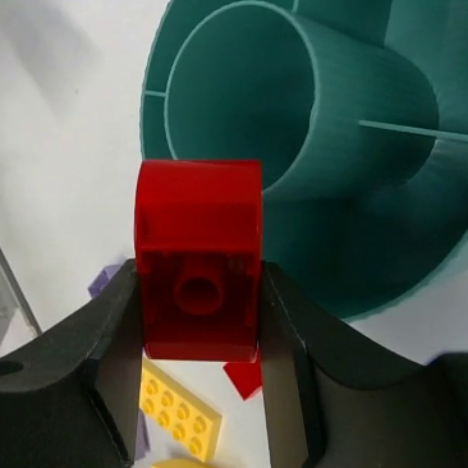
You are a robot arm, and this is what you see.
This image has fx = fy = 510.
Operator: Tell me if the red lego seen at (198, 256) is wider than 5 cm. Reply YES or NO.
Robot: NO
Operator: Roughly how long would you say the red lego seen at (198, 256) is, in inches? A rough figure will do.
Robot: About 2 in, I think.
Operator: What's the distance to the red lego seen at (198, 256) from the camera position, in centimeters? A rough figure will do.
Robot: That's 13 cm.
